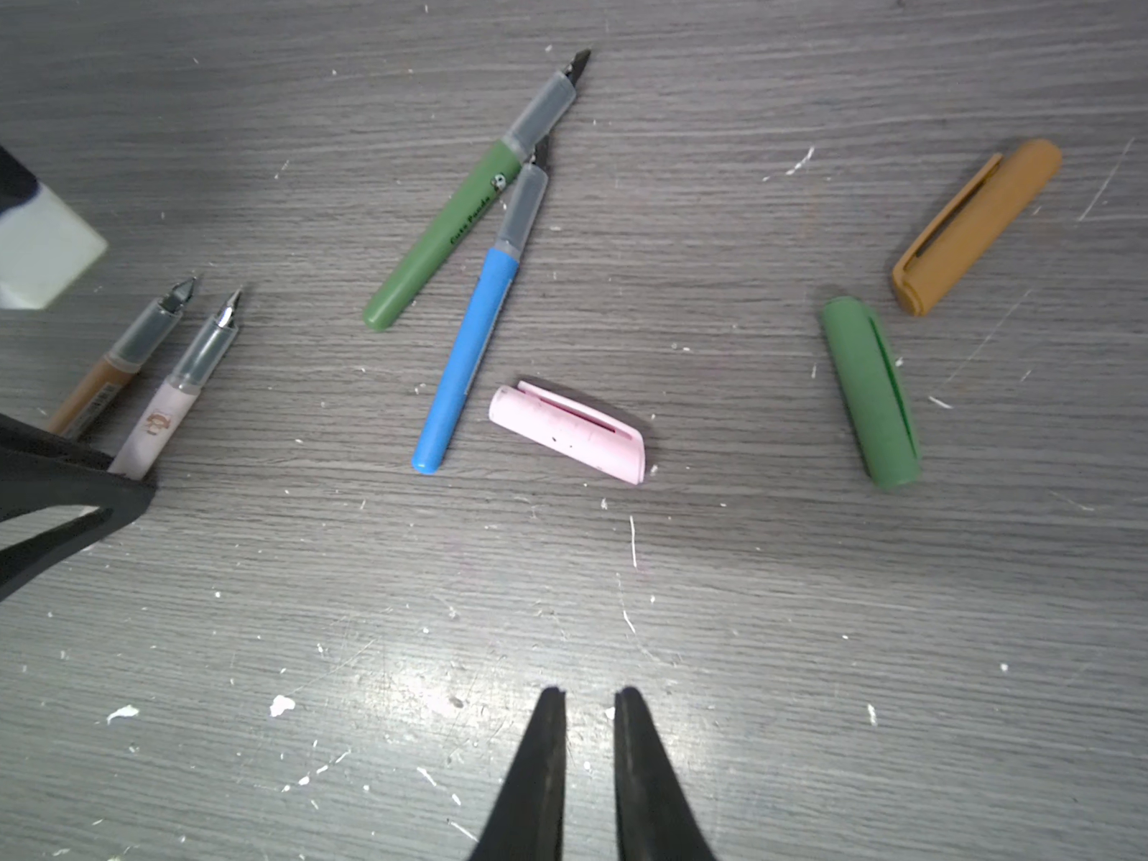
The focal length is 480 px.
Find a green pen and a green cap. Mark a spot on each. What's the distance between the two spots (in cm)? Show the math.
Green pen: at (496, 170), depth ≈ 17.7 cm
Green cap: at (865, 365), depth ≈ 15.3 cm
Gap in the image plane ≈ 14.0 cm
Depth gap = 17.7 - 15.3 = 2.4 cm
Distance = sqrt(gap in the image plane^2 + depth gap^2) = sqrt(14.0^2 + 2.4^2) = 14.2 cm
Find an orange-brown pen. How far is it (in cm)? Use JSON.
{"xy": [118, 365], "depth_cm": 20.0}
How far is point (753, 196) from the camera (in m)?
0.169
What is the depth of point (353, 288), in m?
0.193
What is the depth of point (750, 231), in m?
0.169
